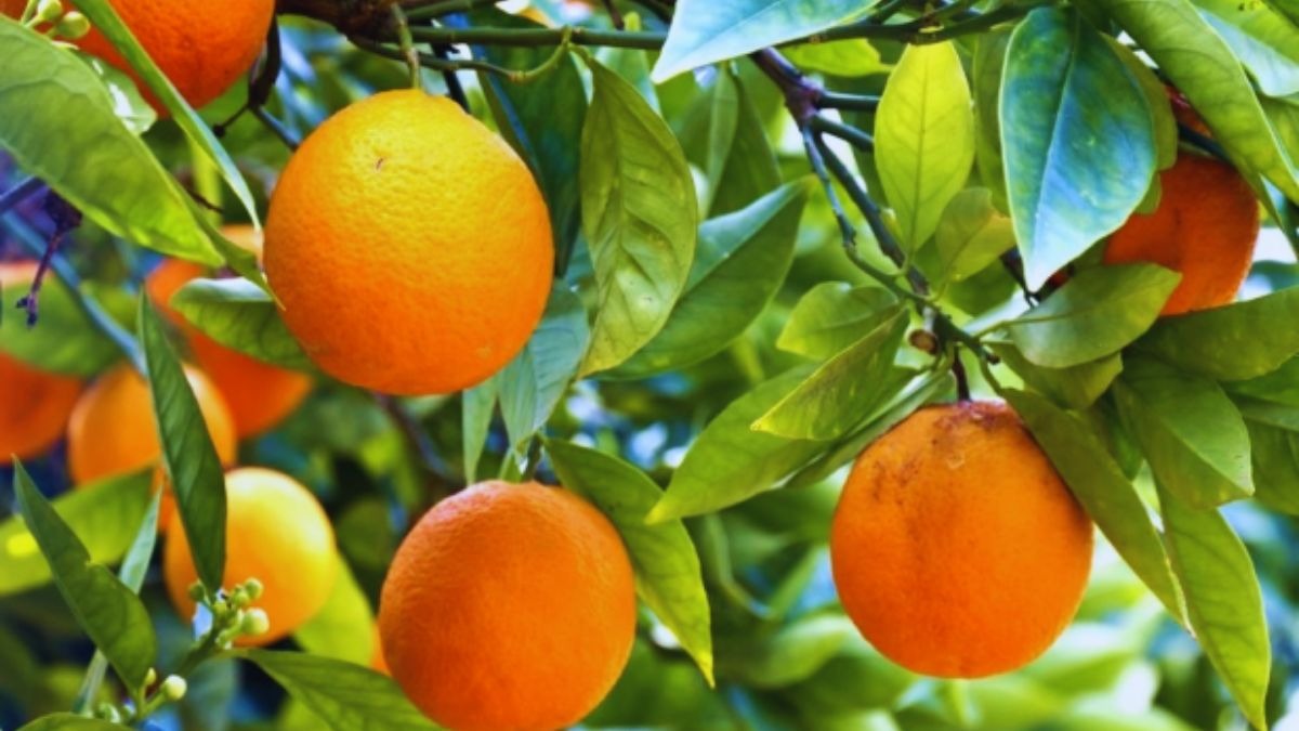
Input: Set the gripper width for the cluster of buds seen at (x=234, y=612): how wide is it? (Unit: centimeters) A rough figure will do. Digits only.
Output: 2
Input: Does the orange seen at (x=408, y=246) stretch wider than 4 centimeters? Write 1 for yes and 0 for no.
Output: 1
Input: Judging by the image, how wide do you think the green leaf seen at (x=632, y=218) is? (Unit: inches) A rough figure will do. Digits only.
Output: 1
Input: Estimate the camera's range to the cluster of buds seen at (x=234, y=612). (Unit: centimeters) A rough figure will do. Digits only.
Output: 80
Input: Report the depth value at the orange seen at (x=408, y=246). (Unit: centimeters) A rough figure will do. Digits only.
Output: 70
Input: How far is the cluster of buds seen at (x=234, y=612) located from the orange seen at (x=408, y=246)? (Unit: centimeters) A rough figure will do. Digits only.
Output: 15
